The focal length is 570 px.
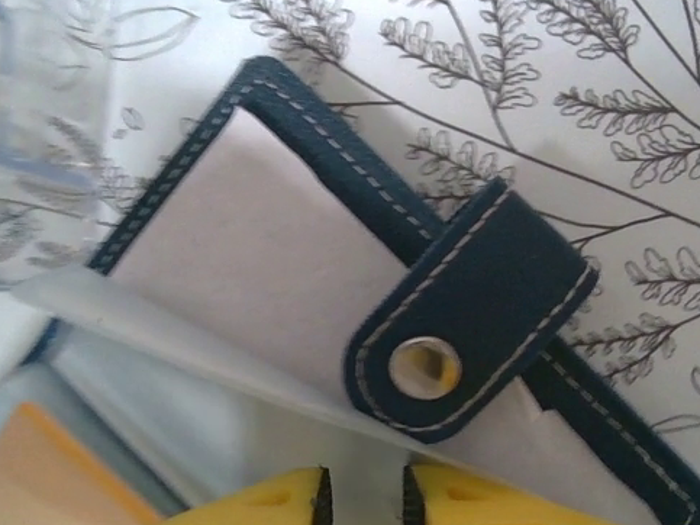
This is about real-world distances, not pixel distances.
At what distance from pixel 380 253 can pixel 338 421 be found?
0.092ft

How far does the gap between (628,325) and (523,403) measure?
0.022m

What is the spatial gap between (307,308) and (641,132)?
0.202 feet

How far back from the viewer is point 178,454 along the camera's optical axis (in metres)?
0.105

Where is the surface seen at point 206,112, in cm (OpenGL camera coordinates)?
(-2.6, 2.7, -10.5)

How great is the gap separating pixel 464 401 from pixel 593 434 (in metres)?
0.025

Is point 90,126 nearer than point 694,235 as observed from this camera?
No

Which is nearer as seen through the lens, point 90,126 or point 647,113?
point 647,113

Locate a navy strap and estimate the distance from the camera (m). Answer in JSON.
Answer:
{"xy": [474, 313], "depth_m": 0.081}

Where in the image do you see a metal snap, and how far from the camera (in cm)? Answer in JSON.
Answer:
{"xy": [423, 364], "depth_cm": 8.4}

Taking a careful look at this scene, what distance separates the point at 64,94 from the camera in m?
0.110

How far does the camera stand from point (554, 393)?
0.091 meters

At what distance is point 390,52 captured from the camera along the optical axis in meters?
0.097

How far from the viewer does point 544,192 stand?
0.094m

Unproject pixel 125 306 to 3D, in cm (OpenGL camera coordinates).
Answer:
(-4.0, -0.8, -10.1)

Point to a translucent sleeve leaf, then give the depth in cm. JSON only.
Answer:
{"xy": [184, 341], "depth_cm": 9.9}

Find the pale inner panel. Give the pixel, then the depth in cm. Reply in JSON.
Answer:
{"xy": [258, 255], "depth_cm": 10.0}

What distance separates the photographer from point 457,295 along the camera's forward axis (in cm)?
8.2

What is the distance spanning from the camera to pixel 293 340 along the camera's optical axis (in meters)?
0.099

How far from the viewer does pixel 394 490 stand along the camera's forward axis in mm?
98
